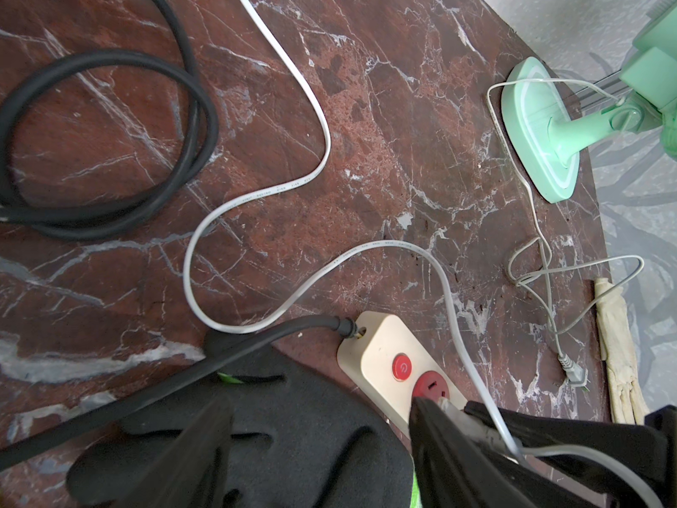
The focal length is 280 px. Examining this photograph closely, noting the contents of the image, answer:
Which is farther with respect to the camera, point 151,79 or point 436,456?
point 151,79

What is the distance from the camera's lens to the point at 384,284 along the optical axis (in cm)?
24.0

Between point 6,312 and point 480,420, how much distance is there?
0.241 m

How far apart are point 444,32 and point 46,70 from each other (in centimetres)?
40.5

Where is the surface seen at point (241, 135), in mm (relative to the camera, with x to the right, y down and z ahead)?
(-66, -74, 187)

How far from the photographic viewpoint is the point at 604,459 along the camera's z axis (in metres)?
0.129

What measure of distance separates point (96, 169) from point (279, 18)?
175mm

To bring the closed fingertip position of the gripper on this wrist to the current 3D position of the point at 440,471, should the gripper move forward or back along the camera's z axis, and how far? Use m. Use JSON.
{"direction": "back", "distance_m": 0.021}

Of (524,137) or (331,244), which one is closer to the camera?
(331,244)

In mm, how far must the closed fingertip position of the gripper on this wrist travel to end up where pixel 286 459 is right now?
85

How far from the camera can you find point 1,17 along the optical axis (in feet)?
0.411

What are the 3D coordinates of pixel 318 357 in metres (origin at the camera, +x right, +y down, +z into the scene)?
(-0.014, 0.067, 0.194)

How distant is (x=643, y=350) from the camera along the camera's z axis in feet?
1.929

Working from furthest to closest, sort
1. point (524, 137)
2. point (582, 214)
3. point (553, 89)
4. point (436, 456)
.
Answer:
point (582, 214)
point (553, 89)
point (524, 137)
point (436, 456)

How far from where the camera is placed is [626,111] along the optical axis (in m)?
0.396

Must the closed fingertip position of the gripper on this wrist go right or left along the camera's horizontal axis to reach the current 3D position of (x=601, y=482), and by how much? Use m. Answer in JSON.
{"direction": "right", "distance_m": 0.128}

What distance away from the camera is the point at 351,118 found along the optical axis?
249 mm

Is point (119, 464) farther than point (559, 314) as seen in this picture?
No

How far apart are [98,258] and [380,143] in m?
0.227

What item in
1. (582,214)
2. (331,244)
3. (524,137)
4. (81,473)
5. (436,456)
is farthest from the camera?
(582,214)

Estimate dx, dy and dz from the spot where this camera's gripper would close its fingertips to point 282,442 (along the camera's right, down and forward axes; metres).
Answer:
(-0.025, 0.047, 0.059)

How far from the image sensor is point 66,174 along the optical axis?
0.428 feet

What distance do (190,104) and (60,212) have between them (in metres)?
0.084

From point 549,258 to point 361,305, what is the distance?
0.344 meters

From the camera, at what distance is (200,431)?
0.246 ft

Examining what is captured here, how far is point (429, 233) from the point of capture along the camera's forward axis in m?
0.284

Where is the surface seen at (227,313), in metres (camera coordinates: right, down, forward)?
(-0.066, 0.033, 0.164)
